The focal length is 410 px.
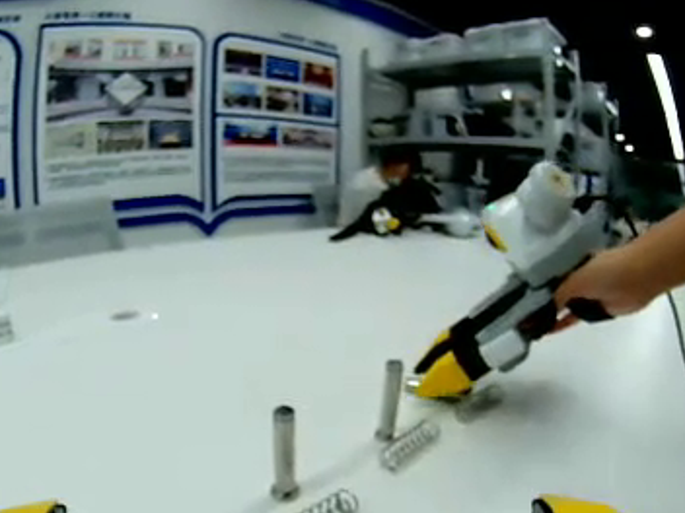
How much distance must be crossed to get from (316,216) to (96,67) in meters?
1.749

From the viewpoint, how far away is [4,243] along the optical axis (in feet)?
2.632

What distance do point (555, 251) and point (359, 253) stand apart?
73.7 centimetres

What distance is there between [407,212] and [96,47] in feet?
5.973

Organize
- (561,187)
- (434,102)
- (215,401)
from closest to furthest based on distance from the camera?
(561,187) < (215,401) < (434,102)

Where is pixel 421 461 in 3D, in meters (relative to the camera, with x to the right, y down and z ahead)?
(0.055, 0.133, 0.245)

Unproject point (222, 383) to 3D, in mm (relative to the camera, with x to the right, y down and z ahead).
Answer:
(-103, 109, 334)

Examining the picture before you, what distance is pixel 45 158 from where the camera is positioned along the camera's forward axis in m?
1.659

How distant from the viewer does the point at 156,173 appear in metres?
2.096

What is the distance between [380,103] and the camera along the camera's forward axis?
10.279ft

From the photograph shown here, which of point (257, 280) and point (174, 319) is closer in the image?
point (174, 319)

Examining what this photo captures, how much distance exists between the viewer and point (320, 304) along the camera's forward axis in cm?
57.3

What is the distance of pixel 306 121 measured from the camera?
2.707 meters

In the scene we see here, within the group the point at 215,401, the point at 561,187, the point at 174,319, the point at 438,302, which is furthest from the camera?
the point at 438,302

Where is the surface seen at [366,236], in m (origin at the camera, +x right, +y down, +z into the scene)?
(0.076, -0.064, 1.292)

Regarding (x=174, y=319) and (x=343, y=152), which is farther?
(x=343, y=152)

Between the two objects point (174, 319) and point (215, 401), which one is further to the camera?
point (174, 319)

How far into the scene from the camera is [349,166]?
3.014m

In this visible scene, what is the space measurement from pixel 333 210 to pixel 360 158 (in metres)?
0.554

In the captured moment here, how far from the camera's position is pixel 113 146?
6.244 ft

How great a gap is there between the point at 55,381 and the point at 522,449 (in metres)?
0.402

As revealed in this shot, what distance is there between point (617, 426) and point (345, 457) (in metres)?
0.241

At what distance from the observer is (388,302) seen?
0.603 meters
